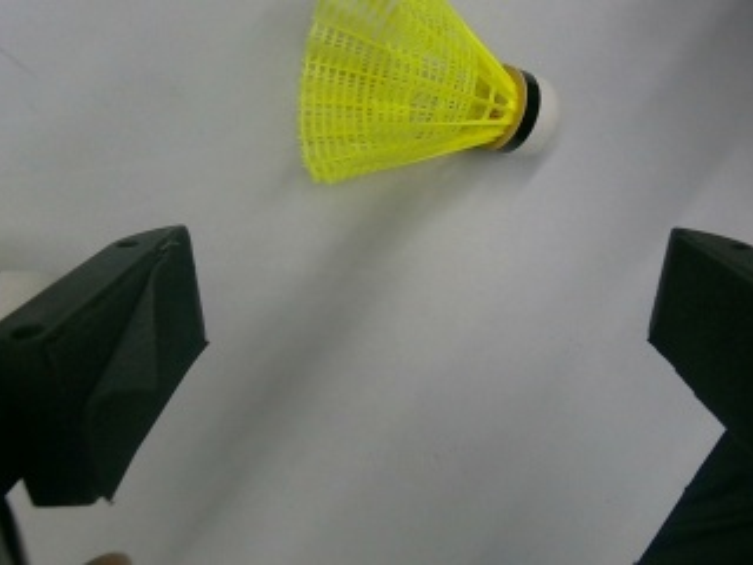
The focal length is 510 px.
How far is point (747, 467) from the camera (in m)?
0.280
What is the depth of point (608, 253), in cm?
19.4
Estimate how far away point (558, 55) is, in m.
0.186
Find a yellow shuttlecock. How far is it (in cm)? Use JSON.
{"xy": [464, 97], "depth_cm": 14.4}
